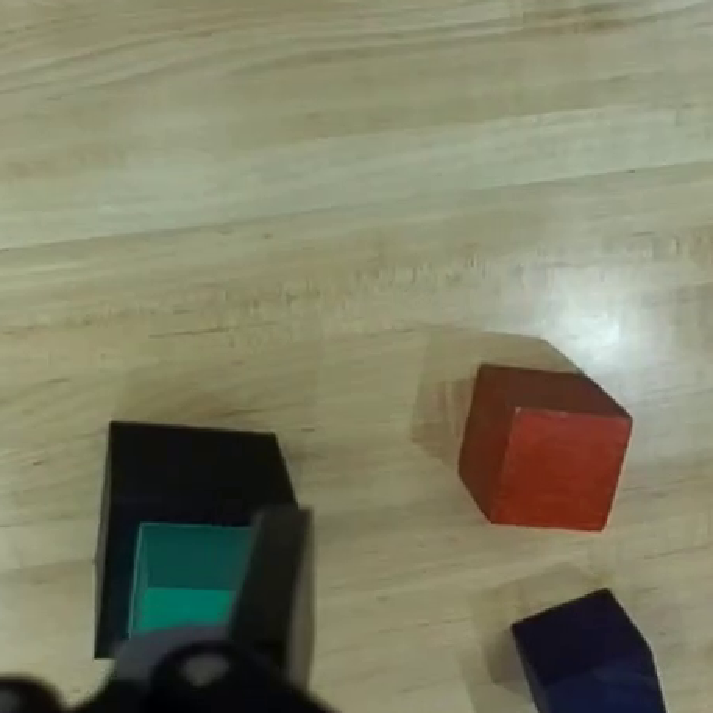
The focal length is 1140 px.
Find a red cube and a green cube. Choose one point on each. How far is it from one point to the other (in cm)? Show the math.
Red cube: at (559, 459), depth ≈ 44.0 cm
Green cube: at (188, 578), depth ≈ 37.1 cm
Gap across the image ≈ 13.4 cm
Depth gap = 44.0 - 37.1 = 6.9 cm
Distance = √(gap across the image² + depth gap²) = √(13.4² + 6.9²) = 15.1 cm
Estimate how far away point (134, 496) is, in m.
0.39
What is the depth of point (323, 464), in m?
0.48
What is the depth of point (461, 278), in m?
0.46
